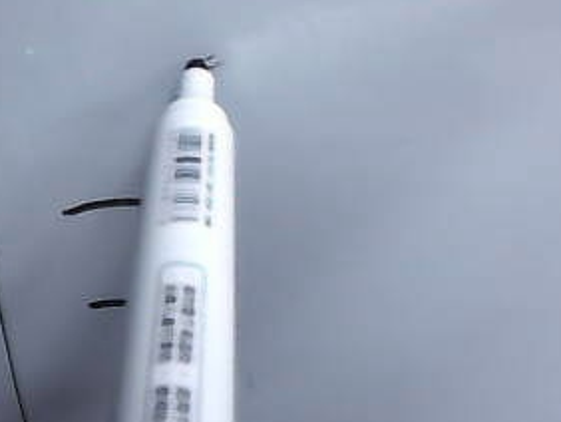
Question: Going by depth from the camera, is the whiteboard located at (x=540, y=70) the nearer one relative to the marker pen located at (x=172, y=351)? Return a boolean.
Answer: false

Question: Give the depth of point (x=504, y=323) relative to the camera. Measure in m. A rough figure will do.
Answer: 0.18 metres

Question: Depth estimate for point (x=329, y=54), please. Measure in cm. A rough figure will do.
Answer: 17 centimetres

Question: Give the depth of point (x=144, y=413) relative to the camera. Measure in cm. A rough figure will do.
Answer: 10 centimetres

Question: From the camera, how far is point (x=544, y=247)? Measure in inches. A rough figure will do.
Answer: 7 inches

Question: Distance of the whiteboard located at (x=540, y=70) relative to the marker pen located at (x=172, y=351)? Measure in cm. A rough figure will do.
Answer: 8 centimetres

